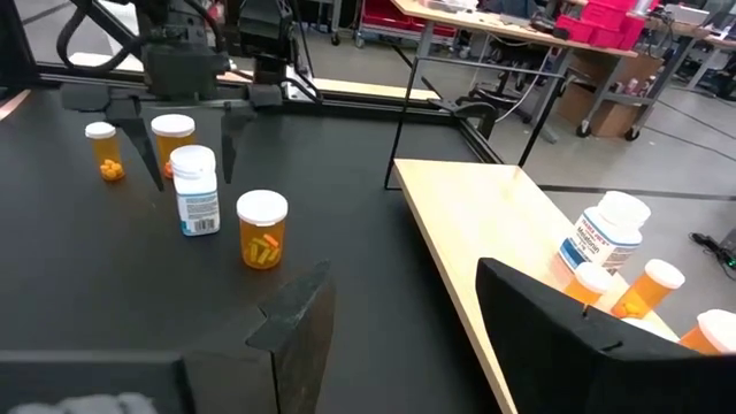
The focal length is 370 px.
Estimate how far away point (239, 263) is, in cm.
36.5
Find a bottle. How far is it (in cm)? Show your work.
Pixel: (192, 156)
Endpoints: (191, 144), (202, 233)
Apparent span = √((202 − 191)² + (233 − 144)²) = 90 px
True span ≈ 9.0 cm
Distance = focal length × true span / apparent span = 370 × 9.0 / 90 = 37.0 cm
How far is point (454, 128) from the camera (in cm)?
72.6
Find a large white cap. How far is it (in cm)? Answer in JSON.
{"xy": [662, 271], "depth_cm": 30.7}
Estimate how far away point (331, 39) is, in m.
3.953
